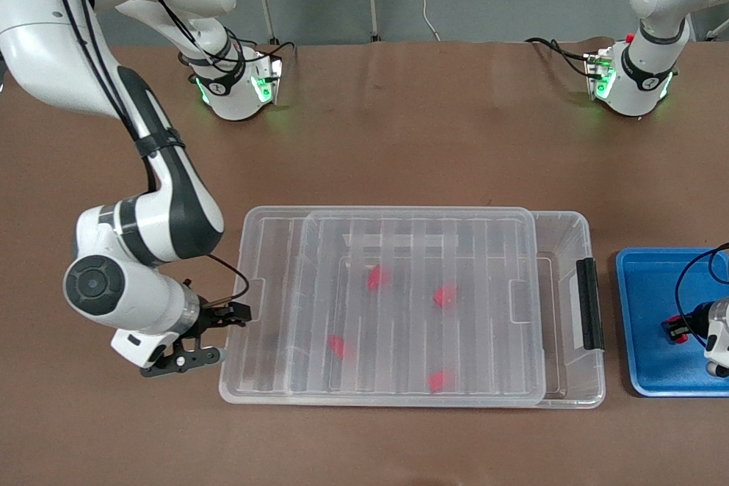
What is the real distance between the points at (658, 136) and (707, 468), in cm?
79.5
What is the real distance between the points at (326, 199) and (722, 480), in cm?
106.8
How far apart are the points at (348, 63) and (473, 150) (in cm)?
45.1
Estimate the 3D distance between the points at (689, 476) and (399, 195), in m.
0.882
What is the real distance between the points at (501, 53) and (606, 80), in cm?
30.0
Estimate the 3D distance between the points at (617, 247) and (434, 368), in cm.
56.7
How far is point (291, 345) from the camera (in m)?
0.902
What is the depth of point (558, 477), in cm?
97.7
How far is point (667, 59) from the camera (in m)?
1.115
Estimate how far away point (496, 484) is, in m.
0.975
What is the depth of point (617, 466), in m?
0.985
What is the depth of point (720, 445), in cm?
99.6
